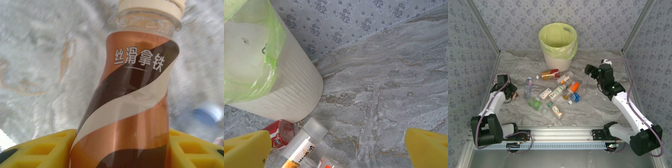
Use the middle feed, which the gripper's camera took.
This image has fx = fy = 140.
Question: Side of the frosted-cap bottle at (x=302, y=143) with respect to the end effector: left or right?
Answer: Left.

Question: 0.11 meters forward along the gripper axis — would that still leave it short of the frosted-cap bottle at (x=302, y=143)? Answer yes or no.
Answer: Yes.

